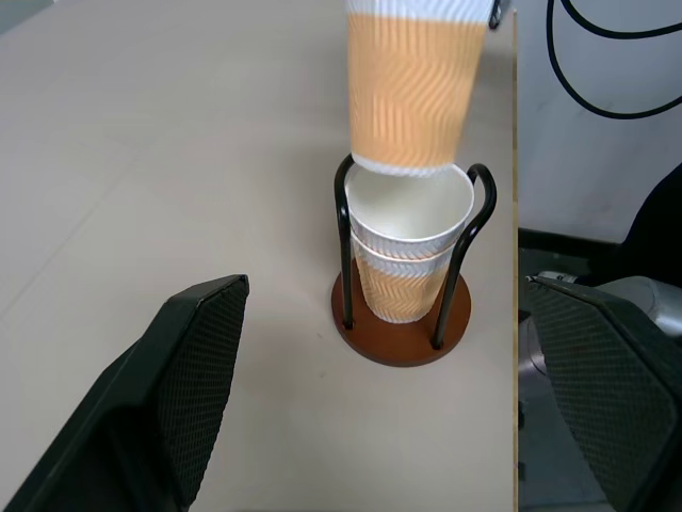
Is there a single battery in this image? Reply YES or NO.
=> NO
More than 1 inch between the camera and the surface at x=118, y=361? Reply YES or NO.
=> YES
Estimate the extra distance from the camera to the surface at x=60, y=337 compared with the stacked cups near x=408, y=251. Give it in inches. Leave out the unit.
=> 4.3
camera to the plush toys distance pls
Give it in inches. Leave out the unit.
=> not found
